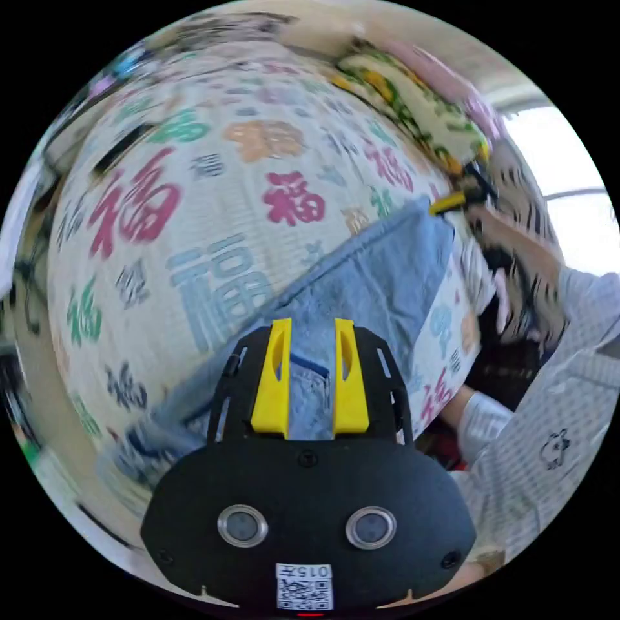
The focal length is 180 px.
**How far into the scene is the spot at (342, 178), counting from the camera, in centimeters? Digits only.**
34.7

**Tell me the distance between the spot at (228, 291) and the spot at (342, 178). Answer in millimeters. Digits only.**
355

